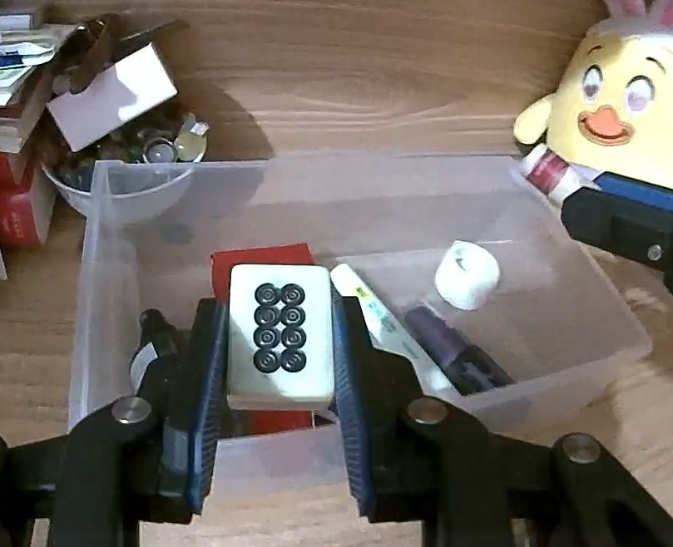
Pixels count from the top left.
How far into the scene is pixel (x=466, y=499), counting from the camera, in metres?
0.066 metres
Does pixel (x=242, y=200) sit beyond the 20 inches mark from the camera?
no
